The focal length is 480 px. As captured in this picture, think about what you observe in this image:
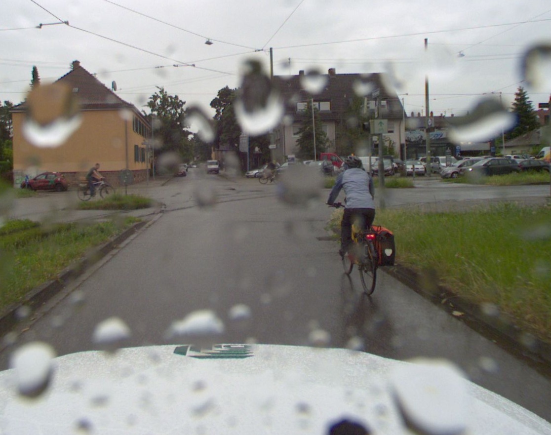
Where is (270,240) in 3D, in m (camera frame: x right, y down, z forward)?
(-0.19, 0.45, 10.11)

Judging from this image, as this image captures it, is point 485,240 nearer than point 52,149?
Yes

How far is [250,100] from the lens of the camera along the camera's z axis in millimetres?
58283

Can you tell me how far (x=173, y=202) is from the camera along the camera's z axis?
761 inches

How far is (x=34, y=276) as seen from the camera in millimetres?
5927

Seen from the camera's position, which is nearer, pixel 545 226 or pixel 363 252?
pixel 363 252

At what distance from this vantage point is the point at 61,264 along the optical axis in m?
6.69

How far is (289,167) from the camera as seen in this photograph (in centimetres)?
4368

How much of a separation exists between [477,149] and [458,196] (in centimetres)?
4656

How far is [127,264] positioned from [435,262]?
4.39m

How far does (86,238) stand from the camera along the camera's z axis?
8.77 meters

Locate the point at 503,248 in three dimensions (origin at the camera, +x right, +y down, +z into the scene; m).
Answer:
(2.60, 0.32, 6.14)

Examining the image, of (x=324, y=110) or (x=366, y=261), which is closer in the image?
(x=366, y=261)

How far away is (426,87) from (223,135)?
25470 mm

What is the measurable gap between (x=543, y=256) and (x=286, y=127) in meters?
57.0

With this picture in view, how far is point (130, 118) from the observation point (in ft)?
129

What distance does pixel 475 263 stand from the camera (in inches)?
240

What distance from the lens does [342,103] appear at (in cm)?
6395

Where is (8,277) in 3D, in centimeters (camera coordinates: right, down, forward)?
(-324, 73, 547)

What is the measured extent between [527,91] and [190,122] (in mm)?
54731

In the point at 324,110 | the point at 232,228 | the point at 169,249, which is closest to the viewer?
the point at 169,249

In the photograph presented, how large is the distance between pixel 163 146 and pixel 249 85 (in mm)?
14943

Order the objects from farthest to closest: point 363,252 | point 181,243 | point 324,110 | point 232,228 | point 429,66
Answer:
point 324,110
point 429,66
point 232,228
point 181,243
point 363,252
